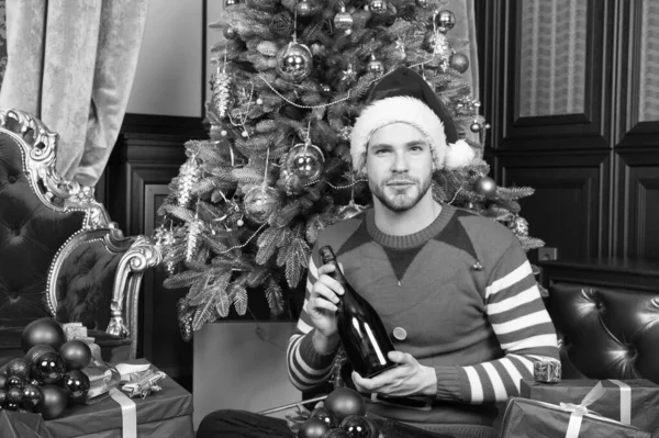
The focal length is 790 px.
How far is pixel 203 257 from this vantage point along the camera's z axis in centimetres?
257

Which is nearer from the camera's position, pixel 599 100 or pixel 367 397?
pixel 367 397

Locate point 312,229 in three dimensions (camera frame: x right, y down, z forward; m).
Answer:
(-0.05, 0.03, 2.41)

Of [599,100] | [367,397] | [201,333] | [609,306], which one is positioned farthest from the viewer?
[599,100]

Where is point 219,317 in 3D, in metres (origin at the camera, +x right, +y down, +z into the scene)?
(-0.39, 0.35, 2.77)

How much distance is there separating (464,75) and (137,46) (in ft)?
4.54

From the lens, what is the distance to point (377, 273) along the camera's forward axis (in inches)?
73.0

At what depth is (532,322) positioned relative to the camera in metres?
1.75

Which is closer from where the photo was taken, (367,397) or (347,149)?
(367,397)

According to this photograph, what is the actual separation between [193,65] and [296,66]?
1.35 metres

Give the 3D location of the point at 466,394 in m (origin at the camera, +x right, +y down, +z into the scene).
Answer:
(0.29, 0.38, 1.70)

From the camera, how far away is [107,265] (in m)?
2.42

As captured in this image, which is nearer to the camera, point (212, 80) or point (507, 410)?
point (507, 410)

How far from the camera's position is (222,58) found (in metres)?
2.67

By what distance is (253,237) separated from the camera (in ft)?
8.36

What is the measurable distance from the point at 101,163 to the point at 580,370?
186cm

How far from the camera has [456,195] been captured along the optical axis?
260cm

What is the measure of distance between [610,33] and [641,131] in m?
0.45

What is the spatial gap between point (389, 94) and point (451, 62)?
3.20ft

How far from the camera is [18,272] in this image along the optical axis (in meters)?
2.54

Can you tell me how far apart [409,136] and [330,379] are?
2.85 ft

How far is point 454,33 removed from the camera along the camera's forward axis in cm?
347

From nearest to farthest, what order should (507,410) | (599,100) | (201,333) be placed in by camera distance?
1. (507,410)
2. (201,333)
3. (599,100)
